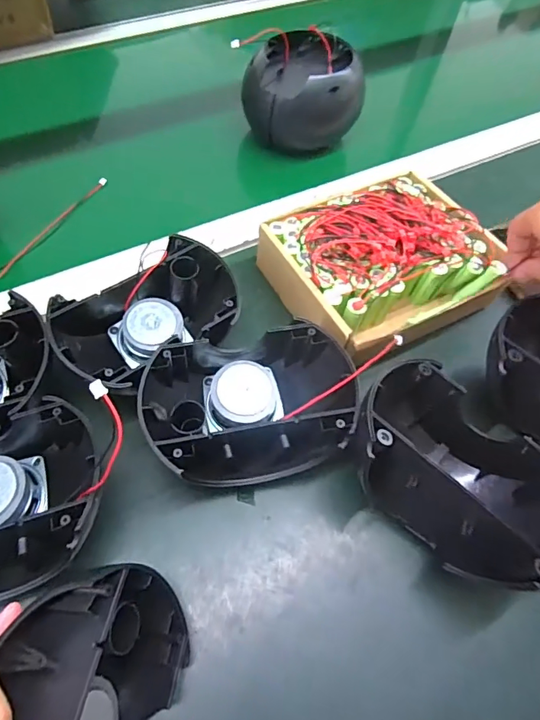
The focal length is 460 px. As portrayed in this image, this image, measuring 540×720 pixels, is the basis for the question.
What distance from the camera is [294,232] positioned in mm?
383

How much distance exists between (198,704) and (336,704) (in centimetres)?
7.6

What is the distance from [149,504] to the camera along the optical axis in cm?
31.2

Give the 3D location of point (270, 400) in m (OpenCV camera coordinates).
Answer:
(-0.002, 0.025, 0.310)

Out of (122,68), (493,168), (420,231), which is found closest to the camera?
(420,231)

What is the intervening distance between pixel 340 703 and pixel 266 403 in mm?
166

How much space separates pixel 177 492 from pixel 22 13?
66.3 centimetres

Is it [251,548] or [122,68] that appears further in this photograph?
[122,68]

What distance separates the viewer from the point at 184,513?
316 mm

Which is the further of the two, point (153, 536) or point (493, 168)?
point (493, 168)

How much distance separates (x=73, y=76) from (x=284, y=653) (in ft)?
2.683

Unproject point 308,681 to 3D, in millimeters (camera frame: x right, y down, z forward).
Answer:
(19, 178, 283)

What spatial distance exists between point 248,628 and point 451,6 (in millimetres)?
1090

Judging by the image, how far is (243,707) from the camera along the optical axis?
10.82 inches

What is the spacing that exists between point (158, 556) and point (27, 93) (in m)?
0.706

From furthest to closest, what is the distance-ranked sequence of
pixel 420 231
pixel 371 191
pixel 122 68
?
pixel 122 68, pixel 371 191, pixel 420 231

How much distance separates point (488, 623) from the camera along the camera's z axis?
30.8 cm

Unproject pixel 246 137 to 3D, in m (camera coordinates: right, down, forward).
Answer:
(-0.032, -0.283, 0.562)

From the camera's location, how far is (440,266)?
0.374 meters

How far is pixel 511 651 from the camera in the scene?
30.3 cm

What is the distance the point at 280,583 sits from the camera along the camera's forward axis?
30.4 centimetres

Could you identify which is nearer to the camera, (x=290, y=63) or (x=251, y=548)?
(x=251, y=548)

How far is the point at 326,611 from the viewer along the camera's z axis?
300mm
